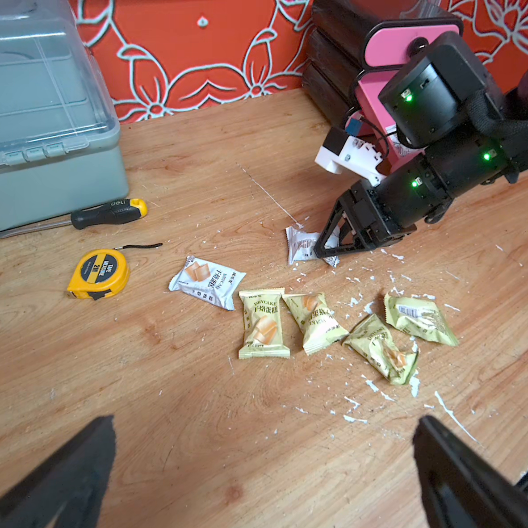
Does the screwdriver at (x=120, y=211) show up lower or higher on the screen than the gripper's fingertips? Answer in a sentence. In the picture, the screwdriver at (x=120, y=211) appears higher than the gripper's fingertips.
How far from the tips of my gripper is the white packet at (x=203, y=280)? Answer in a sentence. The Euclidean distance from the gripper fingertips to the white packet at (x=203, y=280) is 27cm.
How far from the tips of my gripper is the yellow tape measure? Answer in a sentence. The Euclidean distance from the gripper fingertips to the yellow tape measure is 32cm.
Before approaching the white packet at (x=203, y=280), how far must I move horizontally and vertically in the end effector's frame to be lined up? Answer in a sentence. In the end effector's frame, pointing the fingers straight at the white packet at (x=203, y=280) calls for a shift of 7cm left and 9cm down.
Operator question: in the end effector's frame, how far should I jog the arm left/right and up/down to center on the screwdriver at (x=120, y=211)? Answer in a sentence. In gripper coordinates, pointing the fingers straight at the screwdriver at (x=120, y=211) calls for a shift of 19cm left and 4cm down.
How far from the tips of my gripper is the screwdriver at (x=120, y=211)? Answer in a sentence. The Euclidean distance from the gripper fingertips to the screwdriver is 38cm.
